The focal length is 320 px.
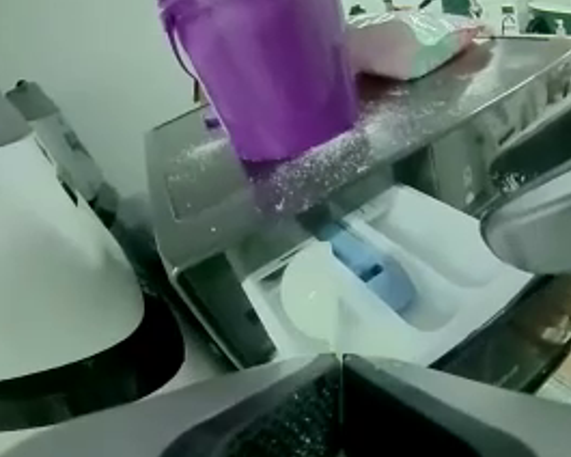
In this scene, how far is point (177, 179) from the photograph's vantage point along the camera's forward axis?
328mm

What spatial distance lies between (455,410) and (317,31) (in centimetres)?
25.5

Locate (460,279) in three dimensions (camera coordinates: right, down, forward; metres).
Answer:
(0.112, 0.035, 0.194)

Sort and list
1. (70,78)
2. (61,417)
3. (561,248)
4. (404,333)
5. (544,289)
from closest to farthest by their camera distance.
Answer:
(561,248) → (544,289) → (404,333) → (61,417) → (70,78)

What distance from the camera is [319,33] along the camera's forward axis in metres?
0.229

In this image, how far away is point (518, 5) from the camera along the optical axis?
11.724ft

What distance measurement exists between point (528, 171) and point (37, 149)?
584 millimetres

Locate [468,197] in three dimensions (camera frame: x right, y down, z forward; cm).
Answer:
(16.3, -2.6, 26.3)

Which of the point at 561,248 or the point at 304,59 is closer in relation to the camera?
the point at 561,248

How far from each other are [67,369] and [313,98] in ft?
1.294

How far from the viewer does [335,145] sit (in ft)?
0.867

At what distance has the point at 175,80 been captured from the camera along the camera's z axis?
1381mm

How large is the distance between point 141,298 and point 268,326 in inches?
14.34

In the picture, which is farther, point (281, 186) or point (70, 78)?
point (70, 78)

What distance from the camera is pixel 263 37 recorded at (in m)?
0.217

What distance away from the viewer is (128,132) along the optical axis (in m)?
1.370

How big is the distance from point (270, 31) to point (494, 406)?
0.248 m

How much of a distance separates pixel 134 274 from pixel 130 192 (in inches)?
41.93

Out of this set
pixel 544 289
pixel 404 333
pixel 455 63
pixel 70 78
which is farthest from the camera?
pixel 70 78

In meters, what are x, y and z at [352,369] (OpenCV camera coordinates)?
(0.021, 0.047, 0.102)

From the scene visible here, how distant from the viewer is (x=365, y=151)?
23.8 centimetres

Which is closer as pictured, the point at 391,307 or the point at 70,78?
the point at 391,307

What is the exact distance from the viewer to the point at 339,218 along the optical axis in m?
0.268
